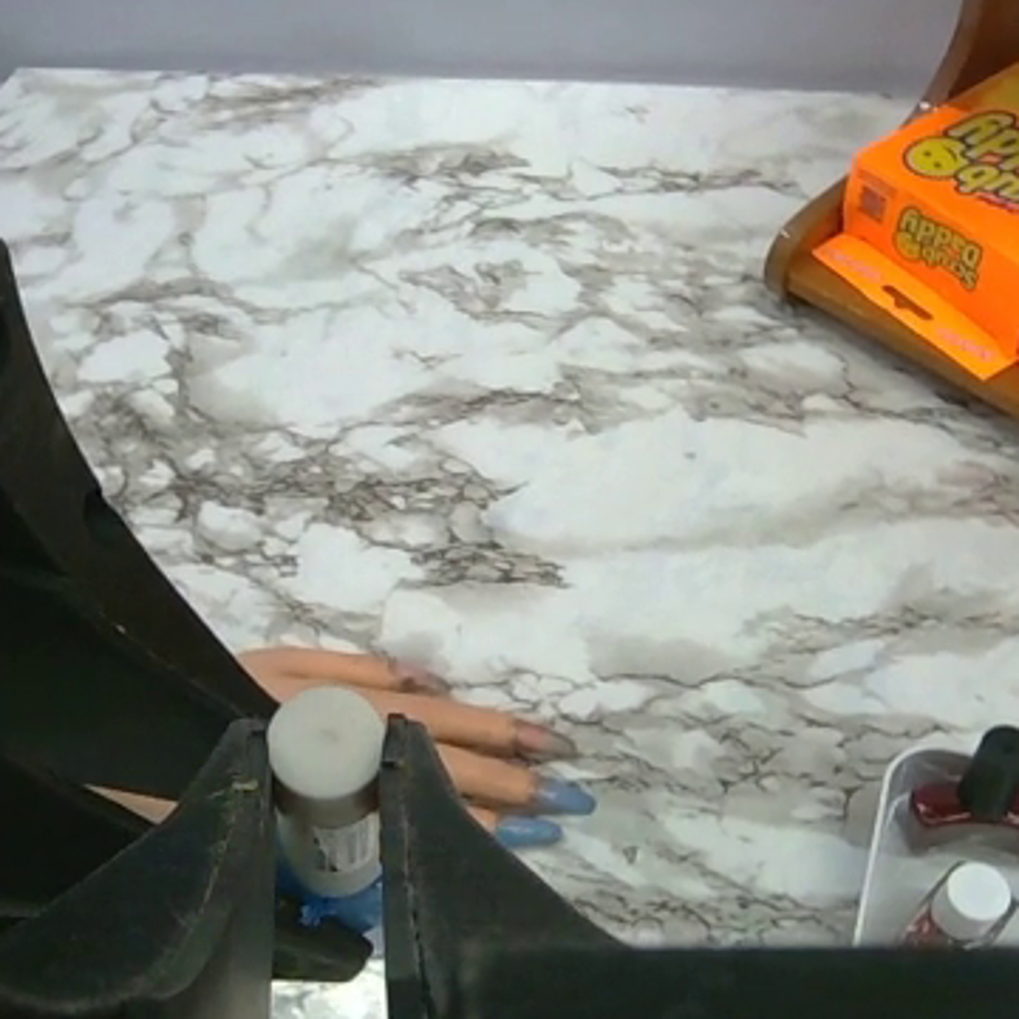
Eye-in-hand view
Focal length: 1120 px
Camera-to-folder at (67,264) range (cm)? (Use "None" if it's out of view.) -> None
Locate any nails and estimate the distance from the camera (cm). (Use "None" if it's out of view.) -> (556,802), 41.0 cm
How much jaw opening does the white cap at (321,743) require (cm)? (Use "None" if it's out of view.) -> 1.4 cm.
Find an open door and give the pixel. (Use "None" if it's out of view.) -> None
